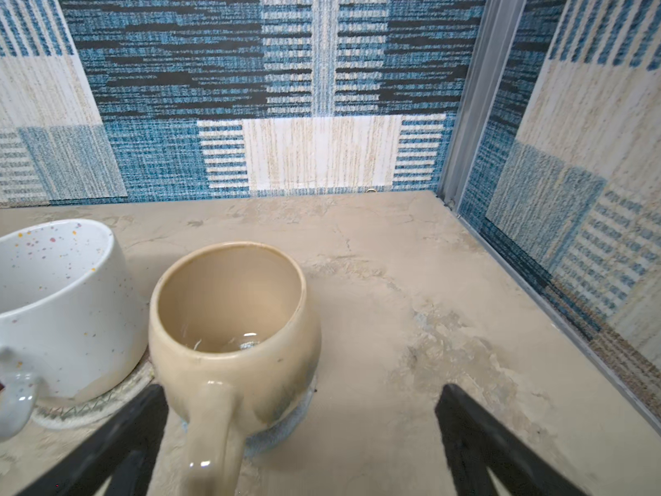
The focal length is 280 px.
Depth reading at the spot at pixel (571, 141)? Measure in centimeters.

32 centimetres

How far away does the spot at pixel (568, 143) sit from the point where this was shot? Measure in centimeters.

33 centimetres

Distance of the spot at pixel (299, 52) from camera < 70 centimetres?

yes

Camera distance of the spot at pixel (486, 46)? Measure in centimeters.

41 centimetres

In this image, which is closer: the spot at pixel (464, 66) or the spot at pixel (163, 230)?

the spot at pixel (163, 230)

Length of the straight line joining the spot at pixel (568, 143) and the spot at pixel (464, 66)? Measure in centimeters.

19 centimetres

